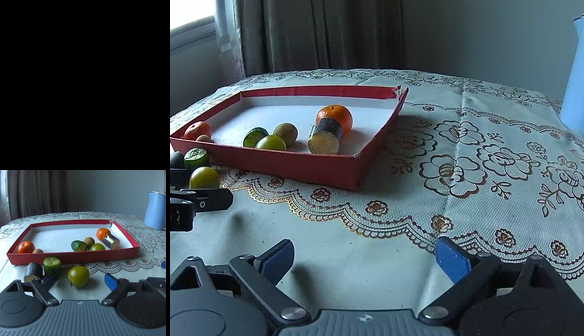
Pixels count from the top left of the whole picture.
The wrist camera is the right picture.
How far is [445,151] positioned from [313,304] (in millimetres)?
203

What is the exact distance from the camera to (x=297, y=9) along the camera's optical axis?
74.5 cm

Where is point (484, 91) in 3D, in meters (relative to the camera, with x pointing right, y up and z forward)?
(0.225, 0.162, 0.457)

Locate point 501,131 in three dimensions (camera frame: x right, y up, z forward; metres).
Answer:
(0.174, 0.053, 0.306)

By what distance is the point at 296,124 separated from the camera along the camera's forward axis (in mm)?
323

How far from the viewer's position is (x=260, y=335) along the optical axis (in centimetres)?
4.2

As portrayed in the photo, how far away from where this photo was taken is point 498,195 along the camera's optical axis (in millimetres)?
199

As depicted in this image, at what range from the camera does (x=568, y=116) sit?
1.109 ft

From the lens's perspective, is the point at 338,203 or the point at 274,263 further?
the point at 338,203

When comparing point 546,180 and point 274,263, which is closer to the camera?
point 274,263

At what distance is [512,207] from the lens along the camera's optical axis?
7.31 inches

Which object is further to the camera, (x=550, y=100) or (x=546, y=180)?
(x=550, y=100)

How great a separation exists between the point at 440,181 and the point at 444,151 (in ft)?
0.174

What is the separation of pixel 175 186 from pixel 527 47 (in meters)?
1.181

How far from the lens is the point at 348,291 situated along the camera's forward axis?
13.2cm

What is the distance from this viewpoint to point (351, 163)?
19.3 centimetres

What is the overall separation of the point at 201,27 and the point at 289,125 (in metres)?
0.879
